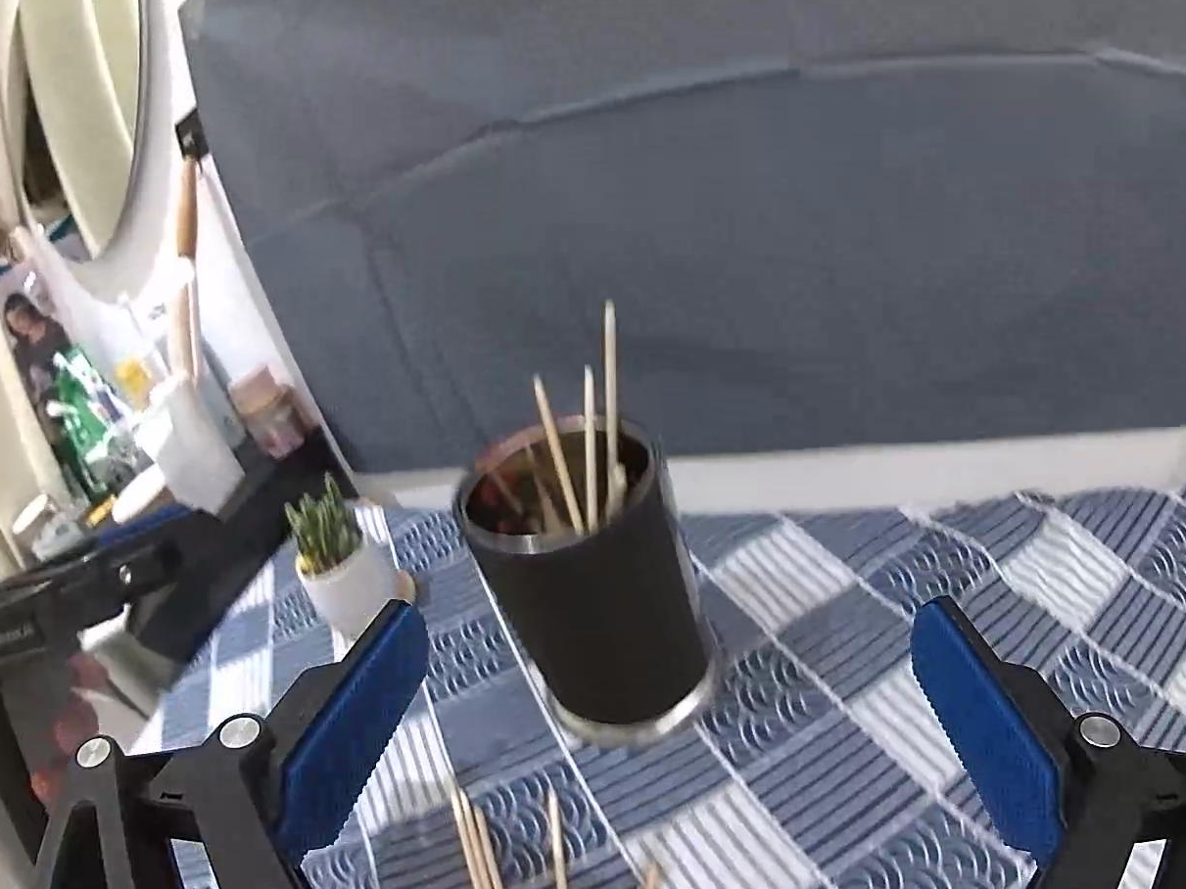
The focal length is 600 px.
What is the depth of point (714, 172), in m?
0.39
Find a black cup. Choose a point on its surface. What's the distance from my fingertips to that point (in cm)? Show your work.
Where the fingertips would meet: at (666, 602), depth ≈ 12.9 cm
Black cup: at (605, 608), depth ≈ 26.7 cm
Ahead = object depth − fingertip depth = 26.7 − 12.9 = 13.8 cm
Right of the fingertips ≈ -2.7 cm
Down from the fingertips ≈ 4.2 cm
Distance = √(ahead² + right² + down²) = √(13.8² + (-2.7)² + 4.2²) = 14.7 cm
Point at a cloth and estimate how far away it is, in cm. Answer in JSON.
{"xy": [839, 878], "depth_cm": 22.6}
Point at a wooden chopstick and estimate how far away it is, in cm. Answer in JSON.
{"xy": [556, 820], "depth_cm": 28.2}
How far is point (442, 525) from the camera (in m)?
0.54
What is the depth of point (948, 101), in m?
0.32
